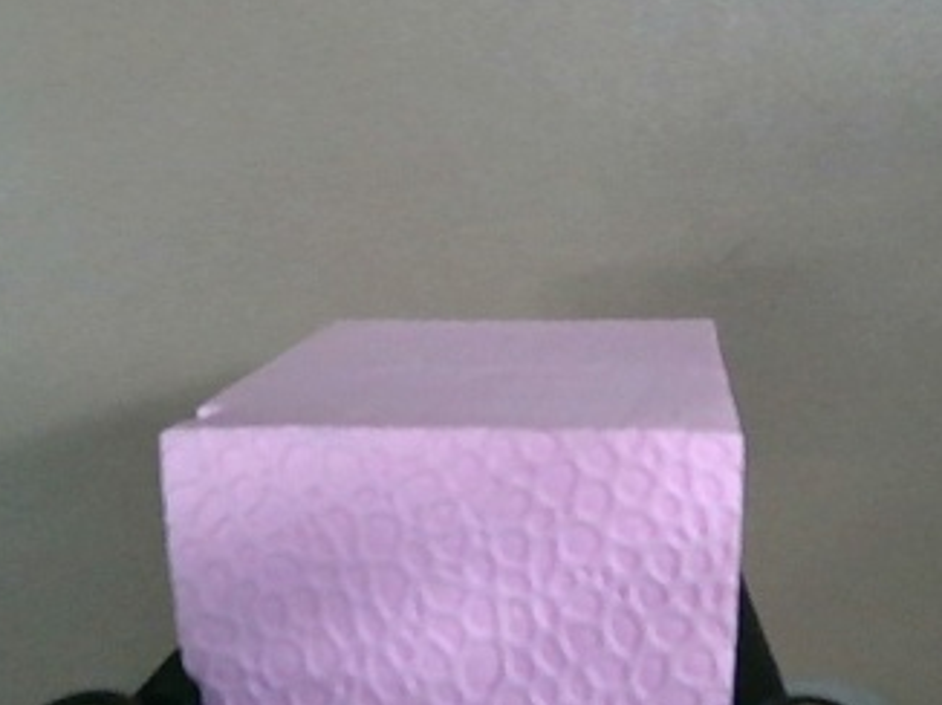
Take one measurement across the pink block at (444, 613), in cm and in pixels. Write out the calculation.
Physical size ≈ 5.9 cm
Endpoints: (177, 613), (735, 613)
Apparent size = 735 - 177 = 558 px
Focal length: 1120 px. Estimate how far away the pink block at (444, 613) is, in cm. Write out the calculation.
Depth = focal length · physical size / apparent size = 1120 · 5.9 / 558 = 11.8 cm
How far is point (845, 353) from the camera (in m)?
0.291
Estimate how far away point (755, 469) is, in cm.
28.9
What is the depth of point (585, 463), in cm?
11.2
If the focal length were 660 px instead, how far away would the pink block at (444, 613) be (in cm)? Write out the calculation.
Depth = focal length · physical size / apparent size = 660 · 5.9 / 558 = 7.0 cm
